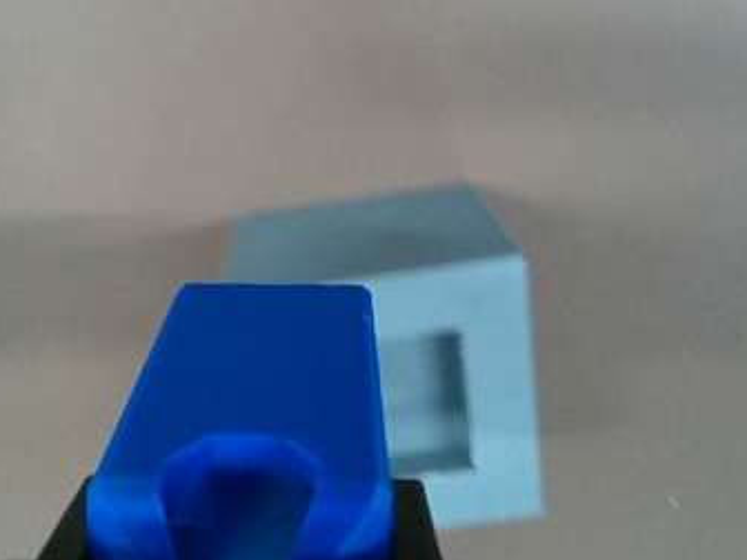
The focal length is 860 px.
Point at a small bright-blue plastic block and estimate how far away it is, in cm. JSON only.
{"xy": [243, 485], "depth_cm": 14.3}
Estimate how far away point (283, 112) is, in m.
0.310
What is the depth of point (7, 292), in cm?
32.7
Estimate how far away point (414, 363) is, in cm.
25.9
